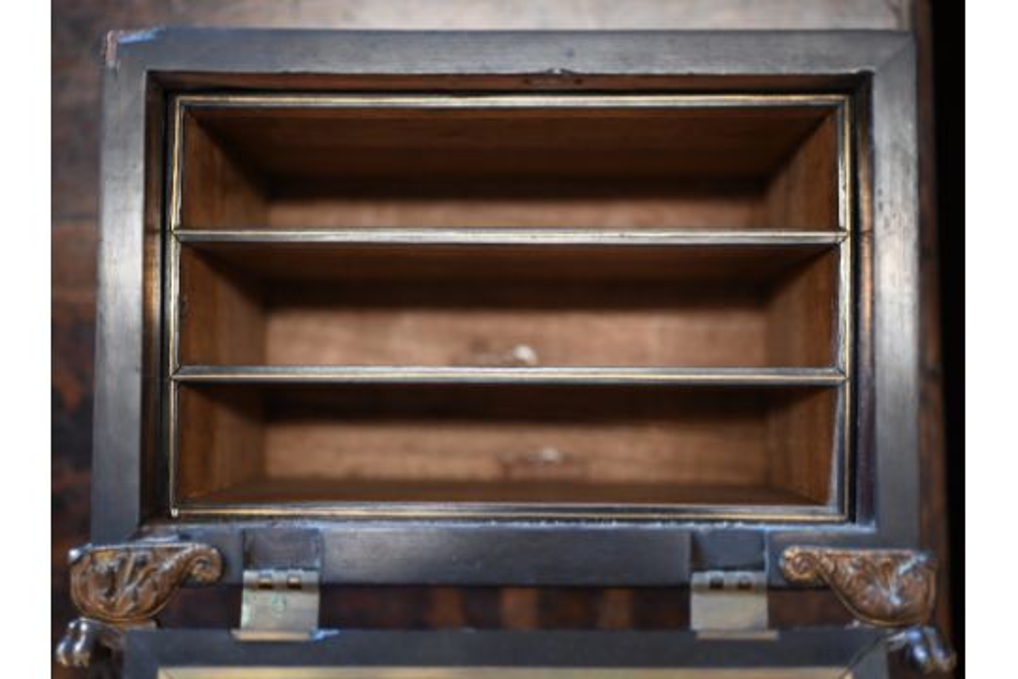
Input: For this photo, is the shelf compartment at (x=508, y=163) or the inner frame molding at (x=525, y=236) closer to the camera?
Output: The inner frame molding.
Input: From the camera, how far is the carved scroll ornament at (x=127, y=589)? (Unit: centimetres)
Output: 42.3 cm.
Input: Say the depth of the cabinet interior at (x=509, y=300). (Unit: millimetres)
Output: 543 mm.
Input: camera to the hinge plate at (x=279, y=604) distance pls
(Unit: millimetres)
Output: 431 mm.
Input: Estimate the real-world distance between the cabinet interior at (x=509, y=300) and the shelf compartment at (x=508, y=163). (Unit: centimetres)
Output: 6.8 cm.
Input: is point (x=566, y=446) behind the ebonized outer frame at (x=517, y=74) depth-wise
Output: Yes.
